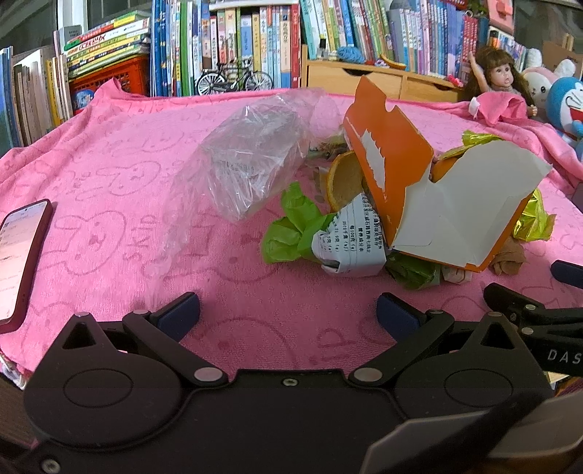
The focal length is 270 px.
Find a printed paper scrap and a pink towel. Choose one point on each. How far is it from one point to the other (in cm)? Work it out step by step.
Printed paper scrap: at (353, 237), depth ≈ 12.5 cm
Pink towel: at (109, 233), depth ≈ 19.4 cm
Difference in the image plane ≈ 18.2 cm
Depth difference = 19.4 − 12.5 = 6.9 cm
Total distance = √(difference in the image plane² + depth difference²) = √(18.2² + 6.9²) = 19.5 cm
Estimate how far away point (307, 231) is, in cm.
14.7
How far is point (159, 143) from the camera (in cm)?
33.9
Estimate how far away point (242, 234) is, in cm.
19.7
